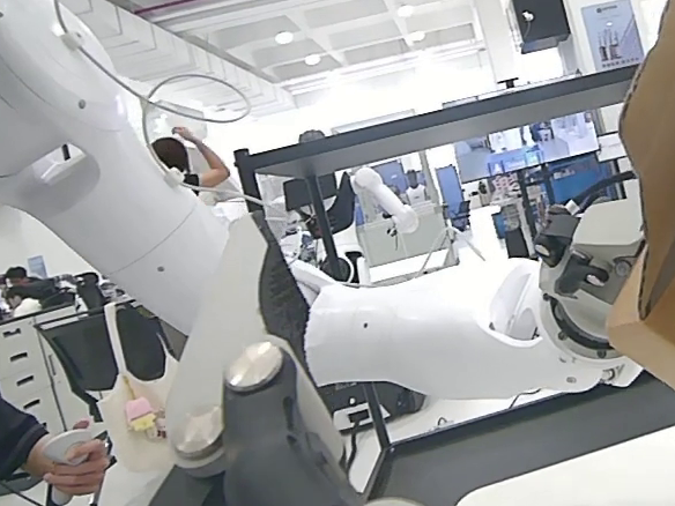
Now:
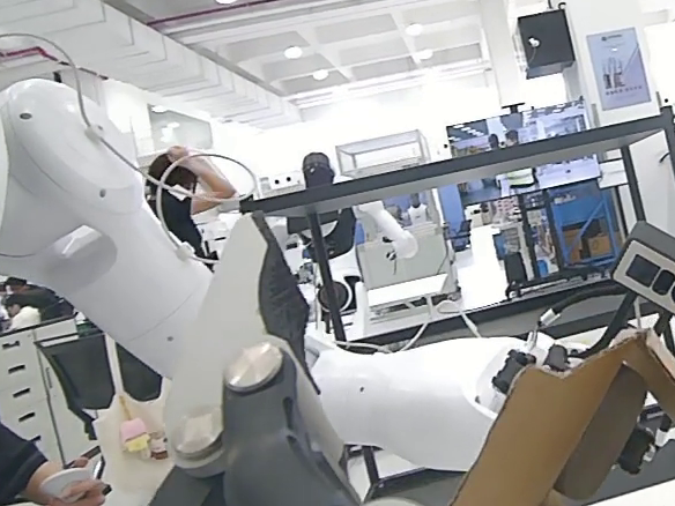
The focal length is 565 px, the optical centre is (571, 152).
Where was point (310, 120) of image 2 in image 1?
[304, 106]
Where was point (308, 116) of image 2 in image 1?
[301, 102]
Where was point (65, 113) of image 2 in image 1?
[40, 15]
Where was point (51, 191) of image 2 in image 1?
[26, 99]
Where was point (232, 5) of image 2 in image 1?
out of view
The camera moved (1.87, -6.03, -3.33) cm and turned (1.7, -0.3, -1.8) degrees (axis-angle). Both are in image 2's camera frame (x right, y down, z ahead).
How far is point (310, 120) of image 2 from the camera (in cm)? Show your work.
Match in image 1: (304, 106)
Lens distortion: small
Corrected for the turn = (304, 106) rotated by (-1.7, 0.3, 1.8) degrees = (309, 115)
Parallax in y = 115 - 120 = -5 px, too small to triangulate
Estimated depth ≈ 612.4 cm
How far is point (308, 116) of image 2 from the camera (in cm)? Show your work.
Match in image 1: (301, 102)
Lens distortion: small
Corrected for the turn = (301, 102) rotated by (-1.7, 0.3, 1.8) degrees = (307, 111)
Parallax in y = 111 - 116 = -5 px, too small to triangulate
Estimated depth ≈ 612.5 cm
